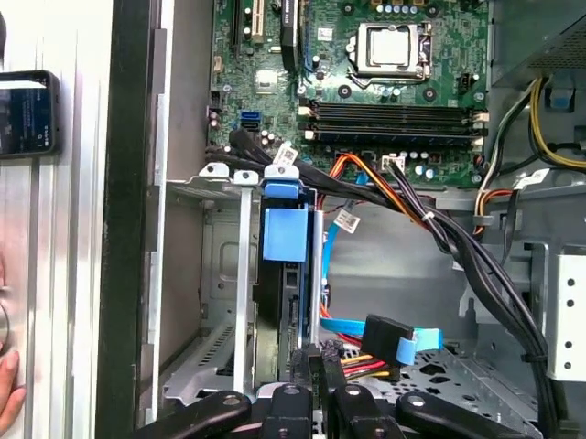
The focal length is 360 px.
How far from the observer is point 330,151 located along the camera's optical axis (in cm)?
31.8

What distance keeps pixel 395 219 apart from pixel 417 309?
87 millimetres

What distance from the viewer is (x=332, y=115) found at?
1.022ft

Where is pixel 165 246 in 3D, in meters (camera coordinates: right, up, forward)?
(-0.083, -0.015, 0.235)

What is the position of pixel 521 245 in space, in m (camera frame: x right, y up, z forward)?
(0.206, -0.020, 0.324)

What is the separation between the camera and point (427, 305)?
33.7 cm

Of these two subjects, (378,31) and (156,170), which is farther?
(378,31)

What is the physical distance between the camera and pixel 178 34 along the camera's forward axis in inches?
9.53

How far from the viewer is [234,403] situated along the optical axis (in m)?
0.105

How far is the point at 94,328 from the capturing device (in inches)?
13.56

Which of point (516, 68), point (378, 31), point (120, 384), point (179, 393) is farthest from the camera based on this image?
point (378, 31)

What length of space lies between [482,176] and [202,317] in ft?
0.925

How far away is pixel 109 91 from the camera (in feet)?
0.554

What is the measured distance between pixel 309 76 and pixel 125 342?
0.262 m

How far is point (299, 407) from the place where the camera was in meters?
0.103

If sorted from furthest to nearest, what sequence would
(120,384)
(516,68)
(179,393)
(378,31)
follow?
(378,31)
(516,68)
(179,393)
(120,384)

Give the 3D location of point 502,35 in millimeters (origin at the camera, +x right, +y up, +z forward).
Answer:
(184, 166, 315)

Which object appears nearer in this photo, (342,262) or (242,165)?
(242,165)

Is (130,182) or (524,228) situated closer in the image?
(130,182)

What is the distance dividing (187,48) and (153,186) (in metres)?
0.143

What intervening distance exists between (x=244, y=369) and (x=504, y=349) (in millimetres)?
214

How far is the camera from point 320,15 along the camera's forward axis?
32.5 cm
